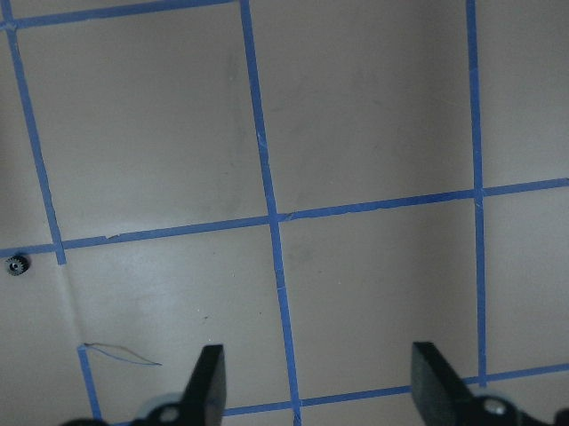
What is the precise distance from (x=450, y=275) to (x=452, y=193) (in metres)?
0.099

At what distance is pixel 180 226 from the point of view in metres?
0.471

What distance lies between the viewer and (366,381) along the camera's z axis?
1.697ft

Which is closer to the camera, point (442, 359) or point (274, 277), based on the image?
point (442, 359)

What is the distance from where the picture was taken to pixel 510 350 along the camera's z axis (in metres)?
0.516

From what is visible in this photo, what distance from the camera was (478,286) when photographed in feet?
1.634

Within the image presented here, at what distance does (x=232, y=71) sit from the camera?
1.446ft

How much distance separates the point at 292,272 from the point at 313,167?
0.125 m

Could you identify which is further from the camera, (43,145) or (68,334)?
(68,334)

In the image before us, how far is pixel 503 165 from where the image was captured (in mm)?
471

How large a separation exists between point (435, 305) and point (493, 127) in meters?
0.218

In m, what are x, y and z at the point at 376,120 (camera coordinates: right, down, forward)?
(0.099, -0.102, 0.456)

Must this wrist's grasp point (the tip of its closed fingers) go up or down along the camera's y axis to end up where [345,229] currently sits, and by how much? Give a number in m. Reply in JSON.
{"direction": "up", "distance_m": 0.039}

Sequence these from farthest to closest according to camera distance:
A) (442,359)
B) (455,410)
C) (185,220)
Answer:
(185,220)
(442,359)
(455,410)

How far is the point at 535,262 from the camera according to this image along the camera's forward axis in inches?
19.49

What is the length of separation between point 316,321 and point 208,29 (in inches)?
13.80

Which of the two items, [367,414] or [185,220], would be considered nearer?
[185,220]

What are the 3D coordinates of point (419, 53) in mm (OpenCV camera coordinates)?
(143, -172, 444)

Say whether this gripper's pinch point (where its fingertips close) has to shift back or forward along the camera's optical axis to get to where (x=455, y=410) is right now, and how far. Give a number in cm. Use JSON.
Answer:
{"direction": "back", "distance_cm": 4.9}

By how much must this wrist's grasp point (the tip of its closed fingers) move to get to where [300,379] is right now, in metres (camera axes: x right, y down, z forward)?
(0.006, 0.149, 0.353)

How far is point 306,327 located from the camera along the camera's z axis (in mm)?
500

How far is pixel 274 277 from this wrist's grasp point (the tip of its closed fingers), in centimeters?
32.8

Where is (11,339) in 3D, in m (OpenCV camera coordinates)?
(-0.328, 0.151, 0.489)

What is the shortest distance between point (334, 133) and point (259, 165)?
0.091 m

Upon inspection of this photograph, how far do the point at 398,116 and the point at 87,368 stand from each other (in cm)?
47.2

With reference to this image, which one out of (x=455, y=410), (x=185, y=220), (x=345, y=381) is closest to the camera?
(x=455, y=410)

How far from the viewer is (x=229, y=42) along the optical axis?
0.435 m
